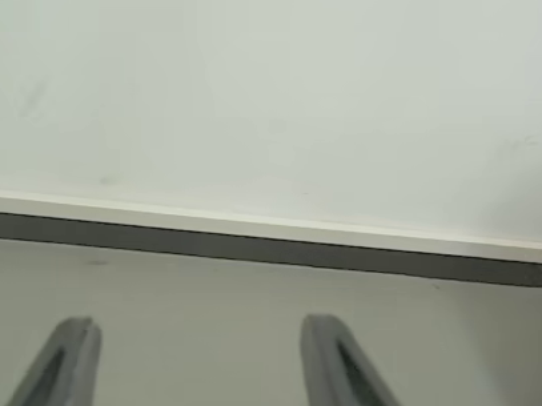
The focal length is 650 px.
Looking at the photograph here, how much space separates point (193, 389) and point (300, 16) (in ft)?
1.34

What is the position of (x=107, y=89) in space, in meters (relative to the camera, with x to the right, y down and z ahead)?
(-0.182, -0.125, 0.722)

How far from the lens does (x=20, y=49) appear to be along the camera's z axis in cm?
68.5

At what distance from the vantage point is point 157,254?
0.84m

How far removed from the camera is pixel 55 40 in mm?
685

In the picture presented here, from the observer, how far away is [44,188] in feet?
2.54

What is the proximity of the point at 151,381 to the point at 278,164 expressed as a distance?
0.30 m

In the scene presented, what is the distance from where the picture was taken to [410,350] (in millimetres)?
801

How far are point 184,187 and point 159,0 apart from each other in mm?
222

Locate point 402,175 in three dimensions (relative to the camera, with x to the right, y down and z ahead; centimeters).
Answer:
(15.9, -3.2, 83.9)

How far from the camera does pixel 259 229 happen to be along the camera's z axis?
2.754 ft

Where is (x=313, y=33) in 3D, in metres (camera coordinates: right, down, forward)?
(0.042, -0.178, 0.727)

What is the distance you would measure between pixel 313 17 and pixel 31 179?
371 mm

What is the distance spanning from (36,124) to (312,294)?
0.40 metres

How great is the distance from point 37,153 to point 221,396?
353 millimetres

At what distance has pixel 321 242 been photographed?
869 millimetres

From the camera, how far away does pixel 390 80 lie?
77.0 centimetres

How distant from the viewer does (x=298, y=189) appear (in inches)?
32.70
